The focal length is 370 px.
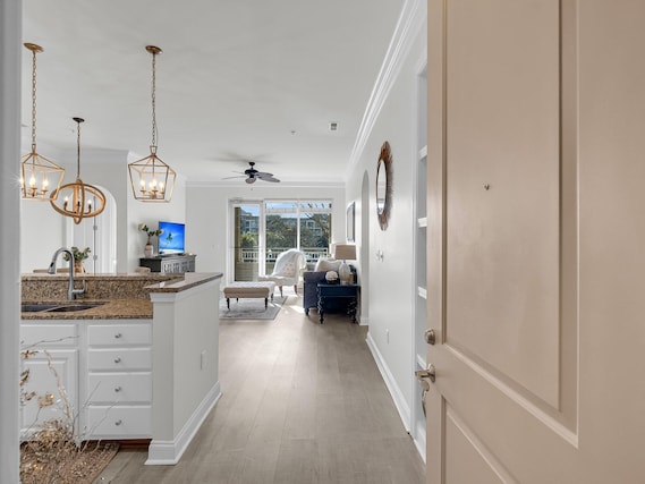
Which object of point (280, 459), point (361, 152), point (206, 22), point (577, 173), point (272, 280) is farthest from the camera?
point (272, 280)

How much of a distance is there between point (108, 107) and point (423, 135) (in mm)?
3522

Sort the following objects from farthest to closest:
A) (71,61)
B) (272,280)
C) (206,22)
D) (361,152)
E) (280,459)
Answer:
(272,280)
(361,152)
(71,61)
(206,22)
(280,459)

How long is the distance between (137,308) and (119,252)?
14.7ft

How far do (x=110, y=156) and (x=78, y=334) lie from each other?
16.2ft

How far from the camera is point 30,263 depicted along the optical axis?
5.59m

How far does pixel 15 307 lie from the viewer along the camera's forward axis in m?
0.66

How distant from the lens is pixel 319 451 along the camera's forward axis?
6.91 ft

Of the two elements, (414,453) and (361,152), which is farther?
(361,152)

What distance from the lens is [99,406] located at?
2094 mm

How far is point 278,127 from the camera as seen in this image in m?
4.66

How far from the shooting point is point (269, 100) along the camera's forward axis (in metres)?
3.77

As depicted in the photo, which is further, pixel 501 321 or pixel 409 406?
pixel 409 406

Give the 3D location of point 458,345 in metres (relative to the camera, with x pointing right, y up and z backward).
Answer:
(0.34, -0.26, -0.93)

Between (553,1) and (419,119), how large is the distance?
1.73 metres

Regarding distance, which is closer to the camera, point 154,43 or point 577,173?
point 577,173

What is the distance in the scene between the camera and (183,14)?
2.33 m

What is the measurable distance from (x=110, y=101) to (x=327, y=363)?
11.4ft

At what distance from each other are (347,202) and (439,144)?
6.77m

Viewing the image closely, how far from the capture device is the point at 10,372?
2.11ft

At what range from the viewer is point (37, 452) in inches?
36.5

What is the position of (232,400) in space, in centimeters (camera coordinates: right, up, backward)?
(-67, -119, -277)

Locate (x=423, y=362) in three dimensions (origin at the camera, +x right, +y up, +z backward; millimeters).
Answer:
(602, -716, -2191)
